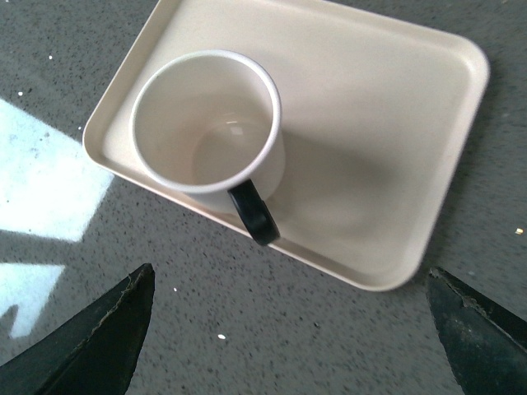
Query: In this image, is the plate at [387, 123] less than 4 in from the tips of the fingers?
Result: no
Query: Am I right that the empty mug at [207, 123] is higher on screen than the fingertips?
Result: yes
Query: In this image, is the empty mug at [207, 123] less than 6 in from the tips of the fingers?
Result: no
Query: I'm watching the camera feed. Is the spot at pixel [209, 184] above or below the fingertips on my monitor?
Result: above
